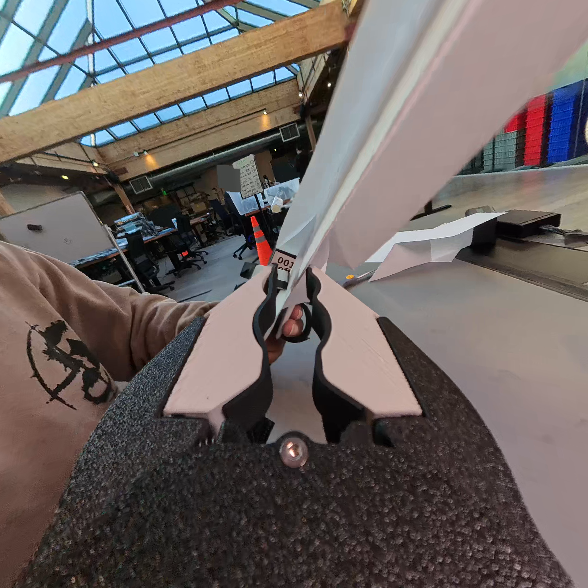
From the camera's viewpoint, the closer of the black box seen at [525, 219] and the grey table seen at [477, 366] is the grey table.
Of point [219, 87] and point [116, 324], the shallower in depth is point [116, 324].
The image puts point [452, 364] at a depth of 27 cm.
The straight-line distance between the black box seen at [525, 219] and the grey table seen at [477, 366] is 39 cm.
